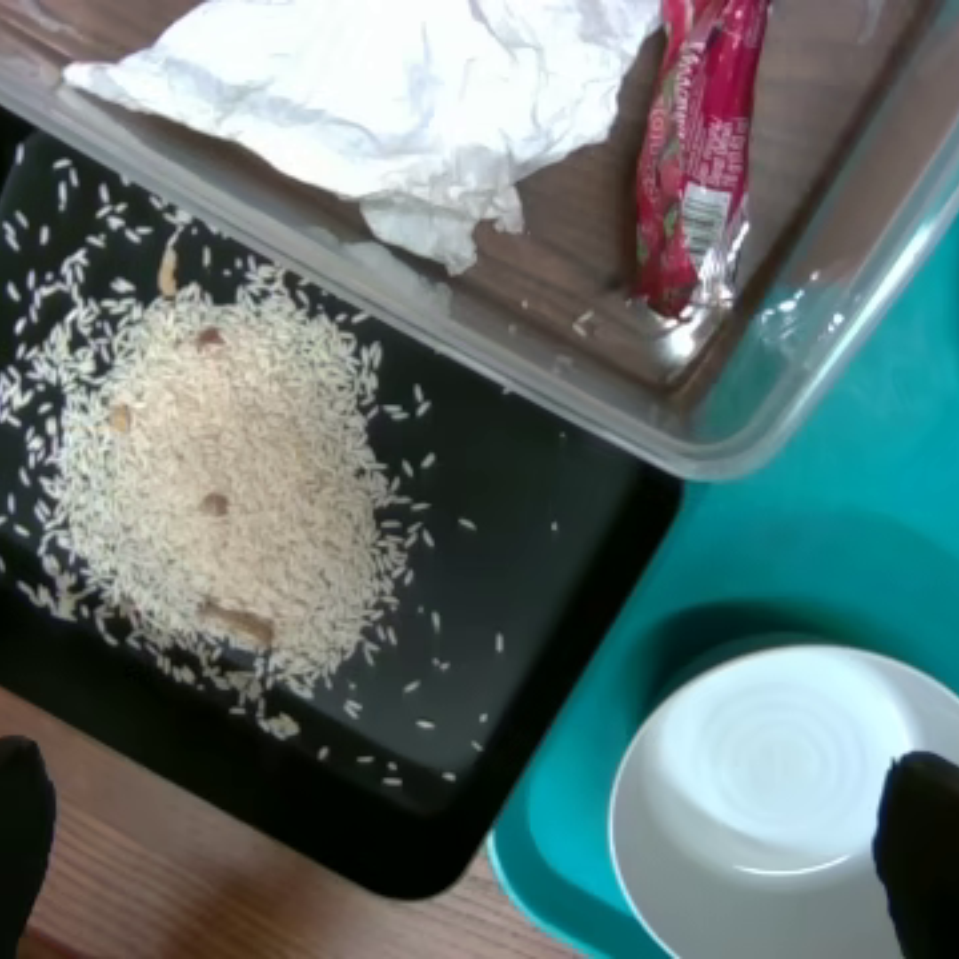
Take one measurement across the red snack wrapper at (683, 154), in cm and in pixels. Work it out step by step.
True span ≈ 3.0 cm
Opposite edges: (642, 151), (746, 161)
Span in the image = √((746 − 642)² + (161 − 151)²) = 104 px
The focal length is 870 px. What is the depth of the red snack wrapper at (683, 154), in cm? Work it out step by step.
Depth = focal length × true span / span in the image = 870 × 3.0 / 104 = 25.1 cm
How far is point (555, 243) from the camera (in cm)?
28.9
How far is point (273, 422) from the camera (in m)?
0.312
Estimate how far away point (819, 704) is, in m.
0.299
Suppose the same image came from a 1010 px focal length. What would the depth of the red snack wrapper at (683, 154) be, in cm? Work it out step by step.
Depth = focal length × true span / span in the image = 1010 × 3.0 / 104 = 29.1 cm
